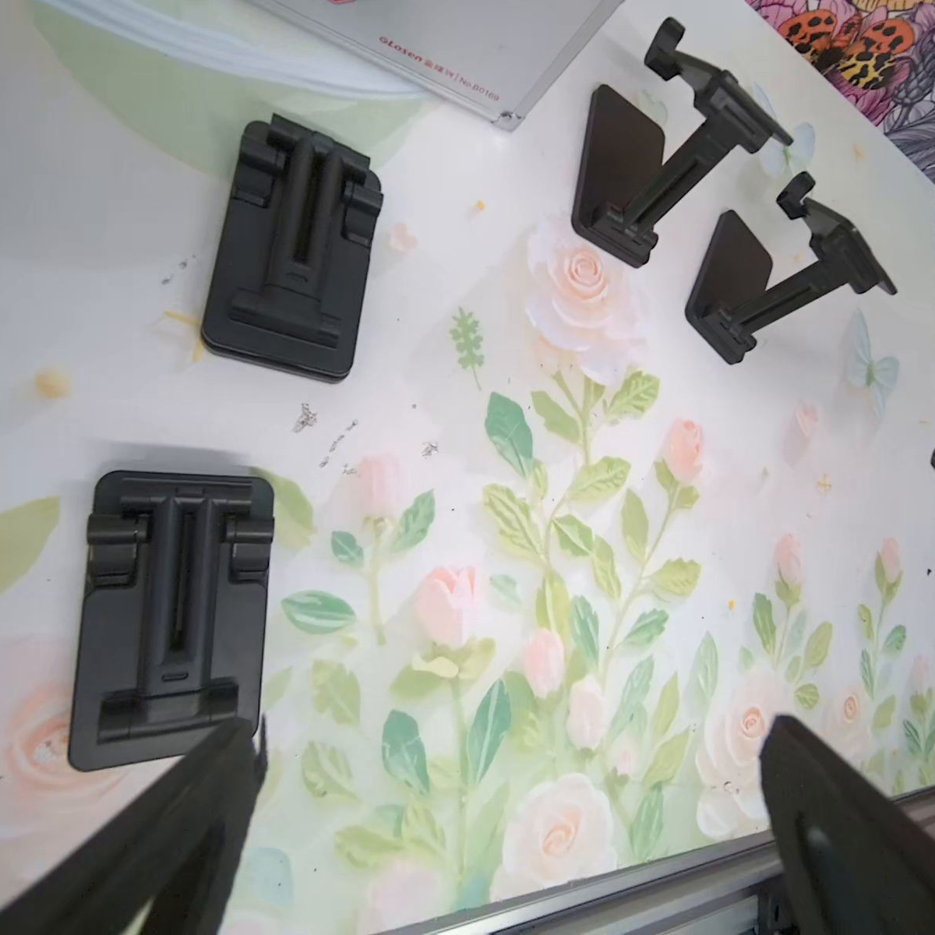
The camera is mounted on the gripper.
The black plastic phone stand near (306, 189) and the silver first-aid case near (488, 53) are 12.8 centimetres apart.
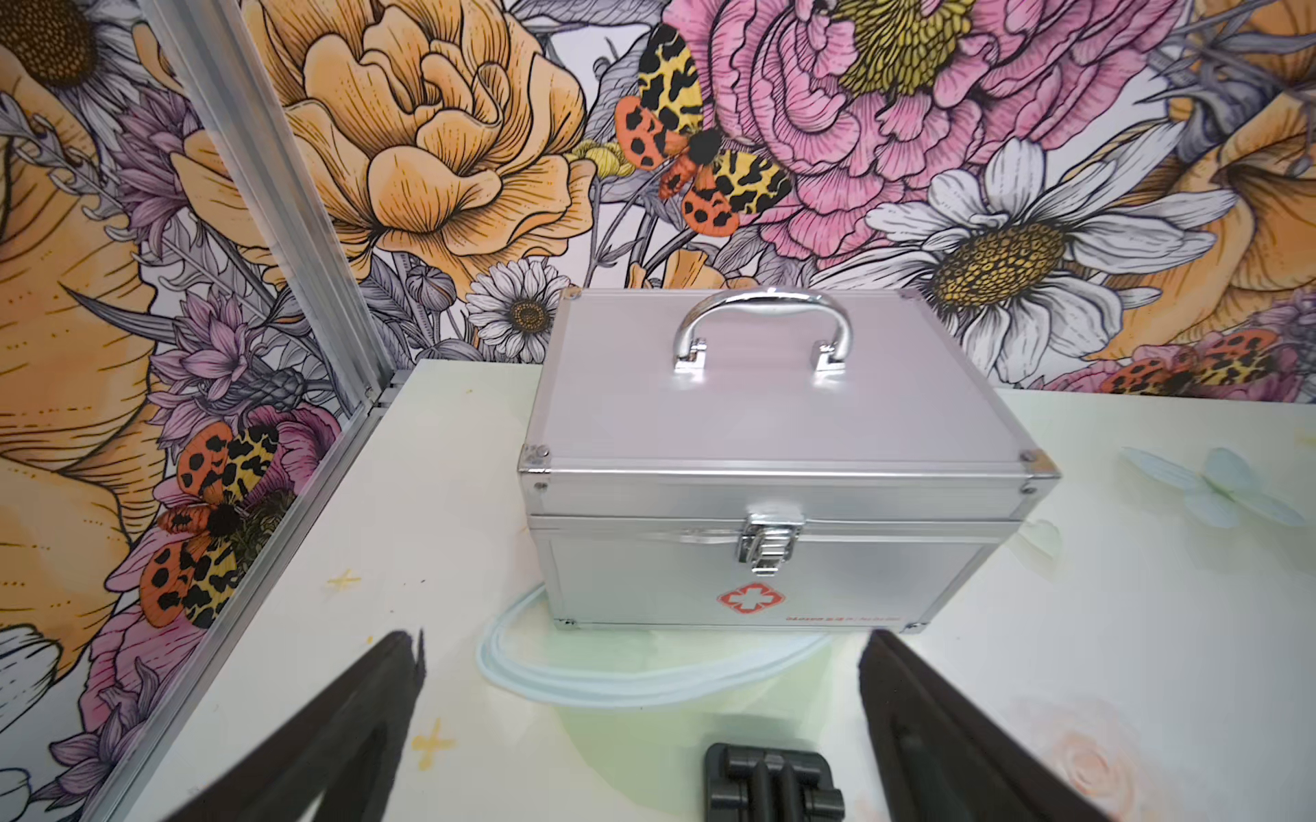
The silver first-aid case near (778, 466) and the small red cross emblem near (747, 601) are 11.7 centimetres apart.
